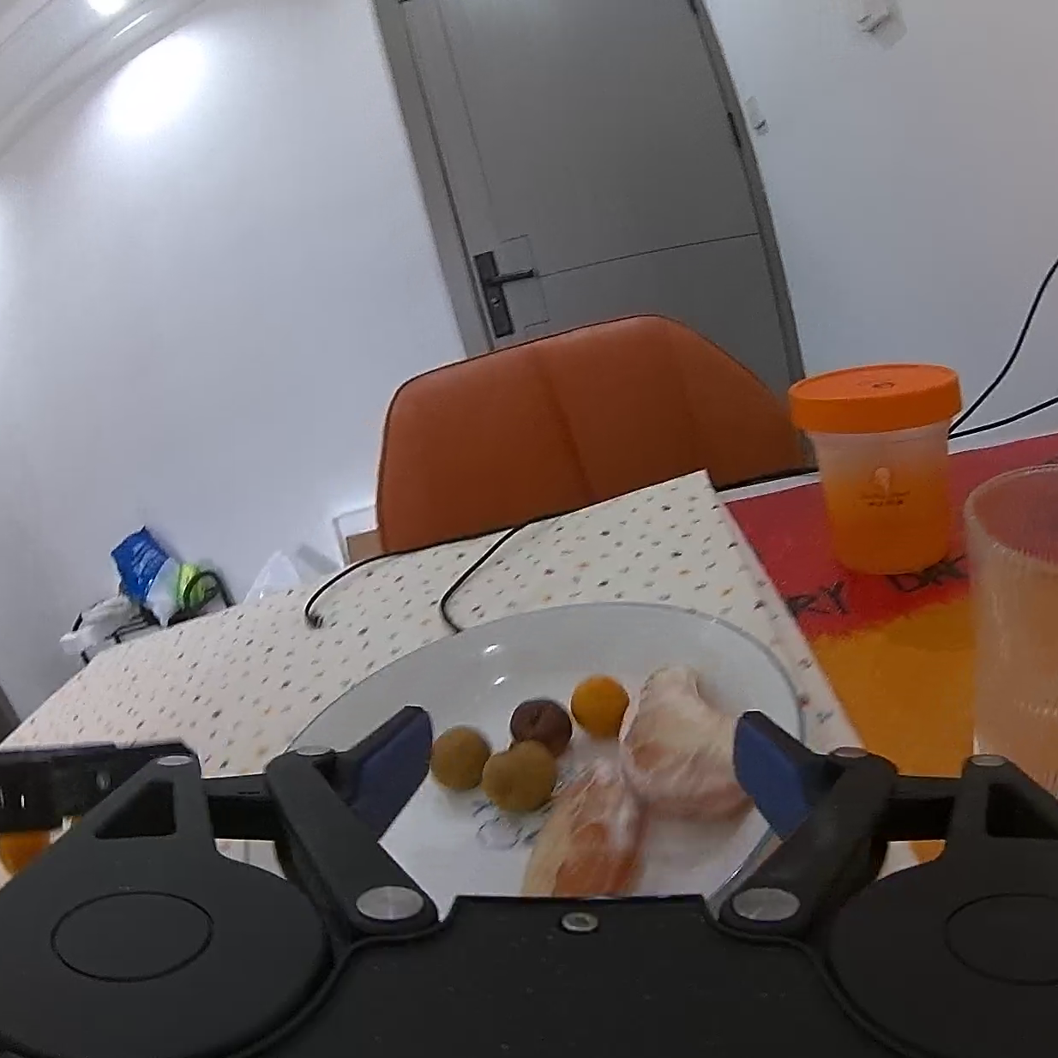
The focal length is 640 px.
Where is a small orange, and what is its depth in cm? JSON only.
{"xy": [597, 702], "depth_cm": 26.3}
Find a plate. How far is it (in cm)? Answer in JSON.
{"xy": [454, 841], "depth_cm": 23.0}
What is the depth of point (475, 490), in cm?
66.5
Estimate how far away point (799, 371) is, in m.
1.683
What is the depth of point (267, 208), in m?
1.487
